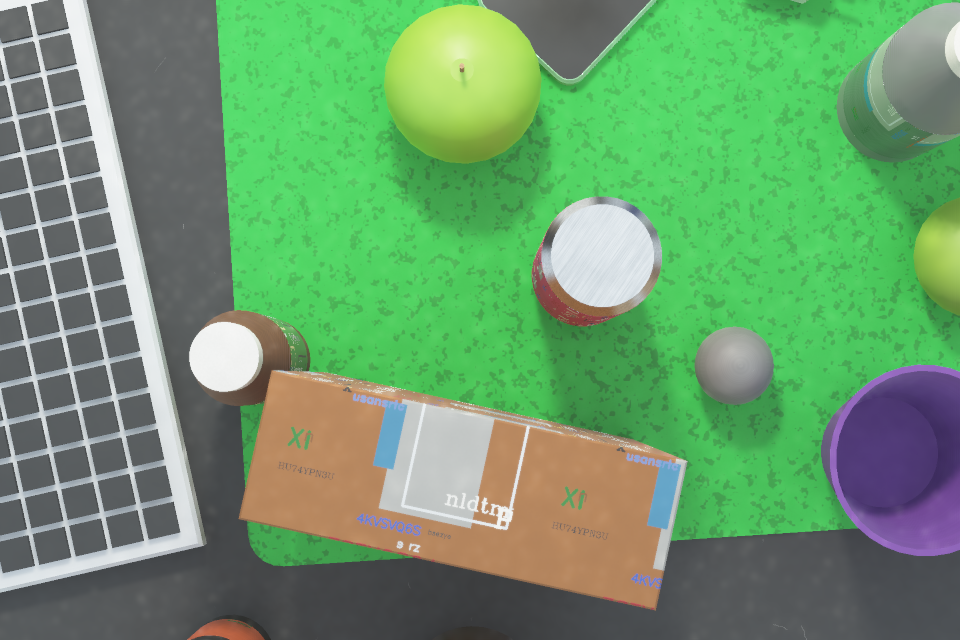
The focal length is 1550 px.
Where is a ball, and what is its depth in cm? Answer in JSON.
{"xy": [734, 365], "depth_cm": 76.8}
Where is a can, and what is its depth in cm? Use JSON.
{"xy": [596, 261], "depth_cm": 67.5}
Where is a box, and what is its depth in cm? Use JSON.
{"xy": [464, 486], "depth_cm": 59.4}
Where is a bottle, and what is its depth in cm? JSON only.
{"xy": [245, 355], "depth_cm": 66.7}
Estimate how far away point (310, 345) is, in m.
0.808
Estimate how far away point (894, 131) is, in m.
0.744
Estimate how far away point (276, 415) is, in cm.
59.5
